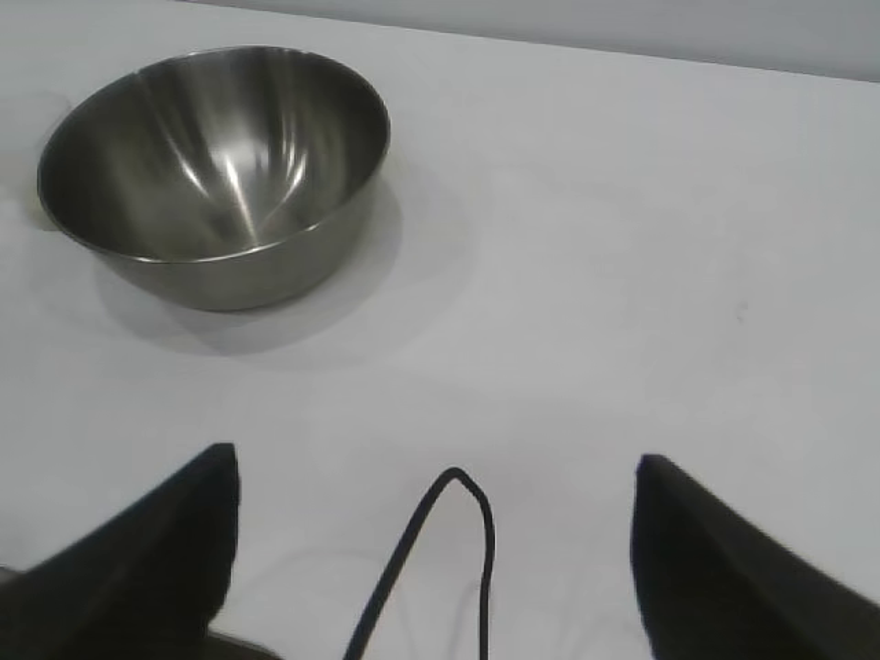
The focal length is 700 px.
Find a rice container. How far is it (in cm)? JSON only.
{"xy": [212, 165], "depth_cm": 52.3}
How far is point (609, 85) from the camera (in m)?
0.646
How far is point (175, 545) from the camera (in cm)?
9.4
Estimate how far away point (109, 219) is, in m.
0.461
